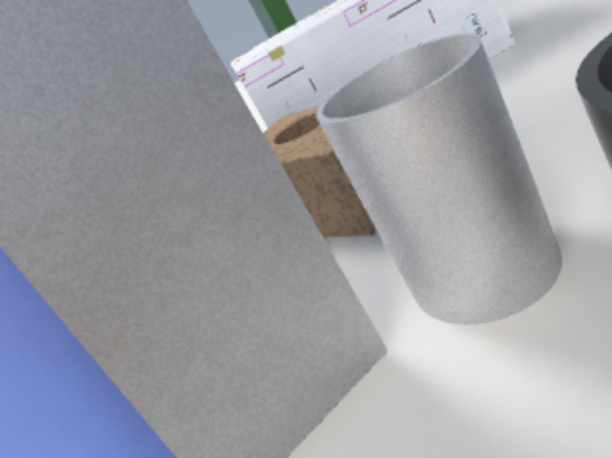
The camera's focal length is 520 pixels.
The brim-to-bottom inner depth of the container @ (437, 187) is 6.5 centimetres.
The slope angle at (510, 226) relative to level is 89 deg.
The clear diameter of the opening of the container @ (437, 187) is 4.2 centimetres.
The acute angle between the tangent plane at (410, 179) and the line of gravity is 0 deg.
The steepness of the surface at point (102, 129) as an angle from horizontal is 90 deg.
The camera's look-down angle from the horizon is 25 deg.
